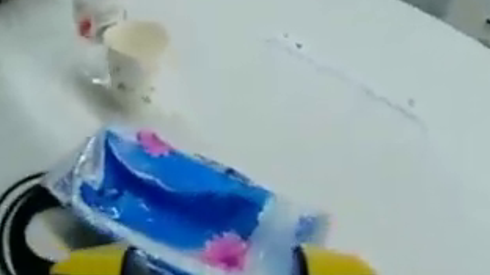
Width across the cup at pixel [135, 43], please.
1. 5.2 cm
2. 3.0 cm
1
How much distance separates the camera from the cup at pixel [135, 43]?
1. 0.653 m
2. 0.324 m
2
